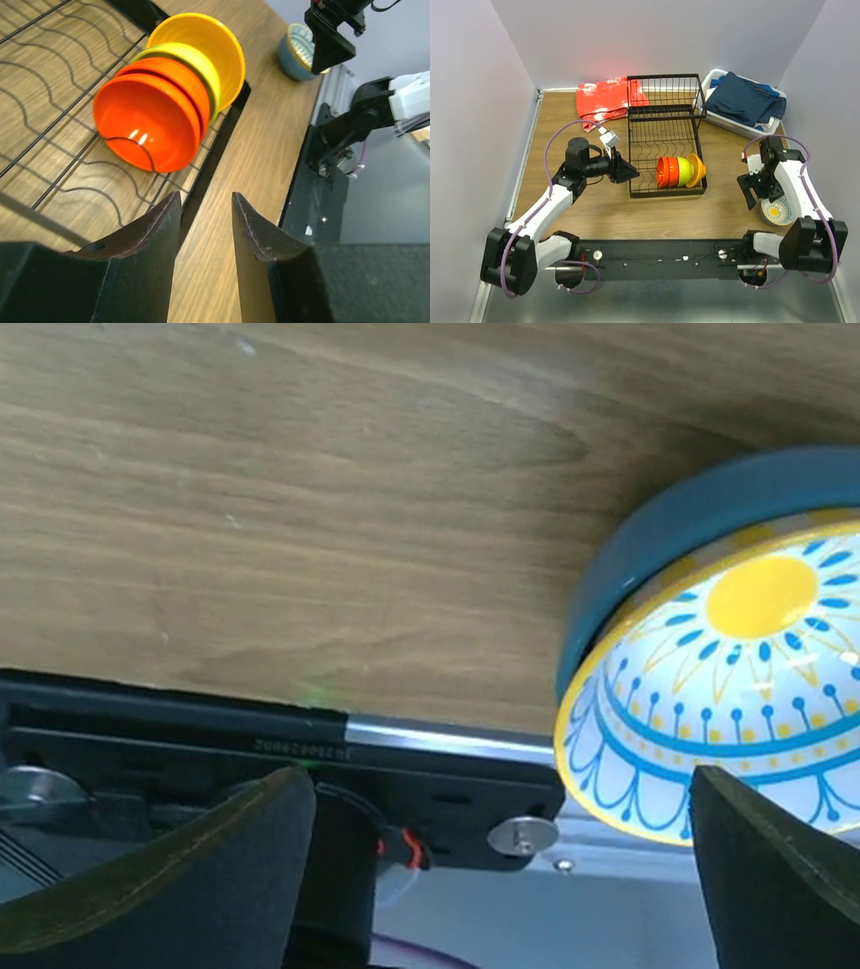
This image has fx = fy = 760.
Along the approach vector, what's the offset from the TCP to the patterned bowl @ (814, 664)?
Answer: ~70 mm.
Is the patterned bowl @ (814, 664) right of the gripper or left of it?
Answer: Right.
